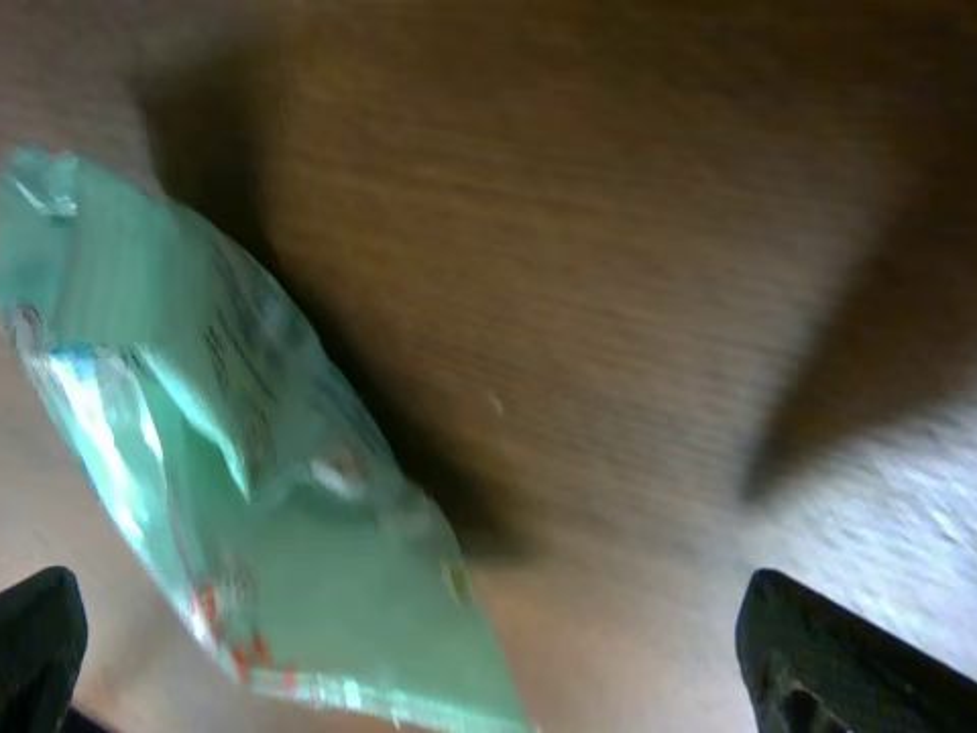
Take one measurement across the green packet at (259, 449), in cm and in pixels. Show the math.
Physical size ≈ 4.6 cm
Edges: (129, 541), (349, 387)
Size in the image = √((349 − 129)² + (541 − 387)²) = 269 px
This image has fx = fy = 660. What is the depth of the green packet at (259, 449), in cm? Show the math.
Distance from the camera = focal length × physical size ÷ size in the image = 660 × 4.6 ÷ 269 = 11.3 cm
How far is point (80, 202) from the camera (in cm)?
9.7
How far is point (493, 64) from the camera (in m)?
0.09
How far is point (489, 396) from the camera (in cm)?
11.7
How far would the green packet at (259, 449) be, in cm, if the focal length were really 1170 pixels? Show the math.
Distance from the camera = focal length × physical size ÷ size in the image = 1170 × 4.6 ÷ 269 = 20.0 cm
